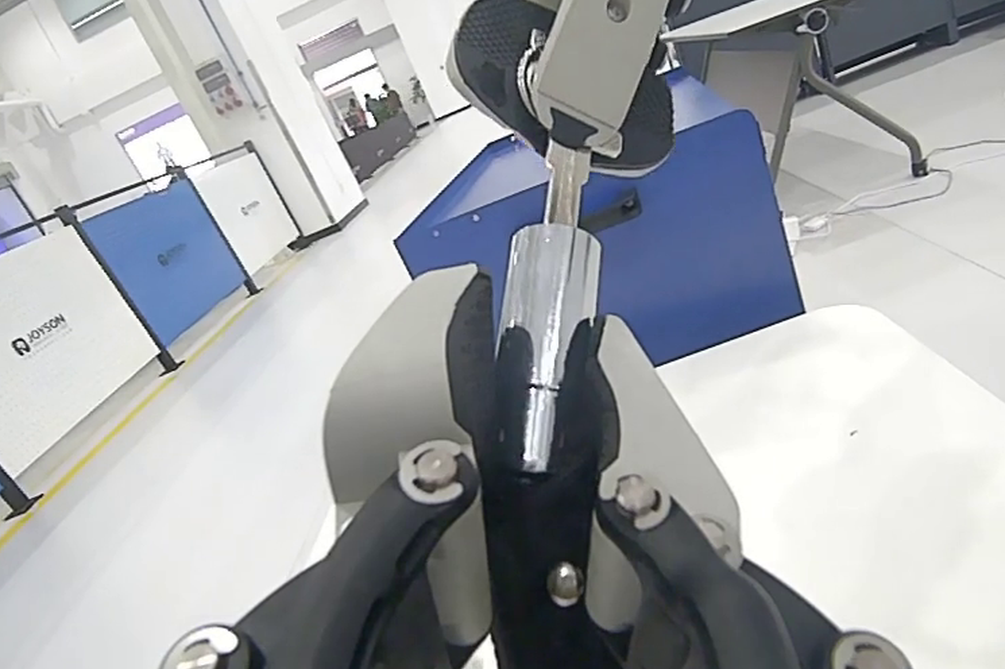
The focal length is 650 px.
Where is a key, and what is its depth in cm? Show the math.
Pixel: (564, 186)
Edge pixels: (565, 224), (568, 149)
Size in the image = √((568 − 565)² + (224 − 149)²) = 75 px
True size ≈ 1.8 cm
Distance from the camera = focal length × true size ÷ size in the image = 650 × 1.8 ÷ 75 = 15.6 cm
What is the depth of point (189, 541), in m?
2.037
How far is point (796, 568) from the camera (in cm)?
40.3
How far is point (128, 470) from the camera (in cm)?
283.0
